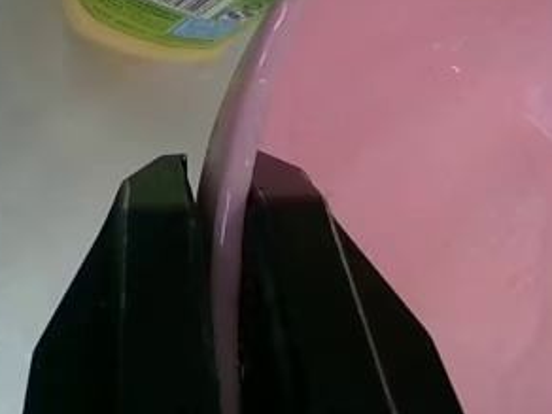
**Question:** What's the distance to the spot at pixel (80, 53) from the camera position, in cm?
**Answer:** 23.3

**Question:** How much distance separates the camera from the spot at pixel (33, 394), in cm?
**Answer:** 6.3

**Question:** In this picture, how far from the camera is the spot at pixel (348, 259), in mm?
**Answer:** 75

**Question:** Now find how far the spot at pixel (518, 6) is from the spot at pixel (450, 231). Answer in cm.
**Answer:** 4.2

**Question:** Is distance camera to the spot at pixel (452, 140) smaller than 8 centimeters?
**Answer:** No.

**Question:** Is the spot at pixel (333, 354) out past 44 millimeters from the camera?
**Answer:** Yes.

